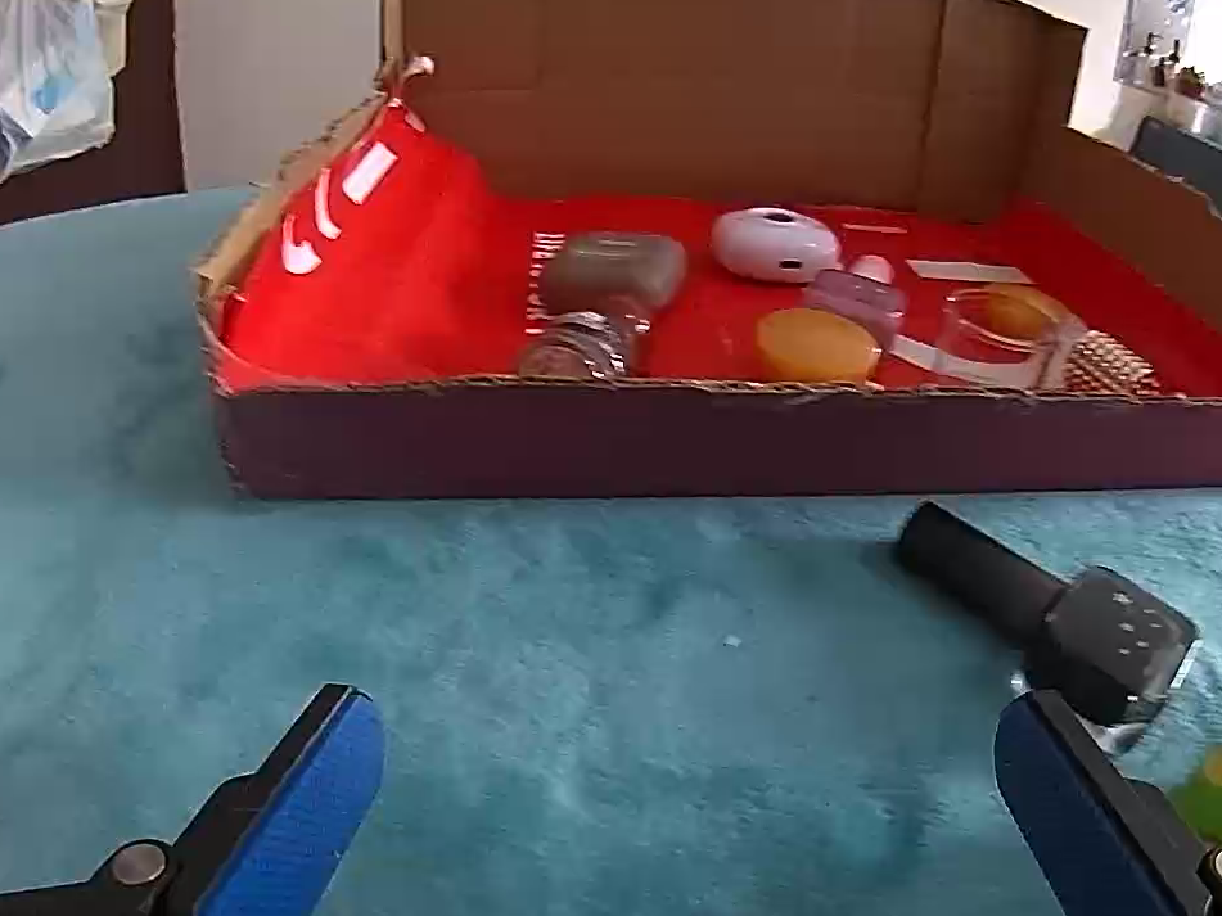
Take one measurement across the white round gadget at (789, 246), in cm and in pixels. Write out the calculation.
Physical span ≈ 5.3 cm
Edge pixels: (712, 240), (840, 250)
Span in pixels = √((840 − 712)² + (250 − 240)²) = 128 px
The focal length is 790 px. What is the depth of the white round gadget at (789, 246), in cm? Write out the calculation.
Depth = focal length × physical span / span in pixels = 790 × 5.3 / 128 = 32.7 cm
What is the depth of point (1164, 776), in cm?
14.0
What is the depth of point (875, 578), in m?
0.186
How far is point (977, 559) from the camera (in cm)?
17.4
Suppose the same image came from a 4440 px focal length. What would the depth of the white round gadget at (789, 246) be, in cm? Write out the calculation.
Depth = focal length × physical span / span in pixels = 4440 × 5.3 / 128 = 183.8 cm
